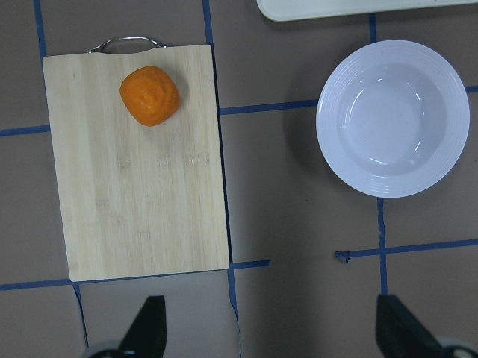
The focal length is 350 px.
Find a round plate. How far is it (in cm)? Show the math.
Position in the image: (393, 108)
Opposite edges: (392, 40), (392, 197)
Span in pixels = 197 - 40 = 157 px
Physical span ≈ 22.1 cm
Distance from the camera = focal length * physical span / span in pixels = 350 * 22.1 / 157 = 49.3 cm
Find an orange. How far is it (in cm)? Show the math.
Position in the image: (148, 91)
Opposite edges: (128, 109), (172, 80)
Span in pixels = sqrt((172 - 128)^2 + (109 - 80)^2) = 53 px
Physical span ≈ 6.7 cm
Distance from the camera = focal length * physical span / span in pixels = 350 * 6.7 / 53 = 44.2 cm
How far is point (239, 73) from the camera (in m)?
0.510
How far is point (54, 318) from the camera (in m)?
0.539
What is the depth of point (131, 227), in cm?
51.6
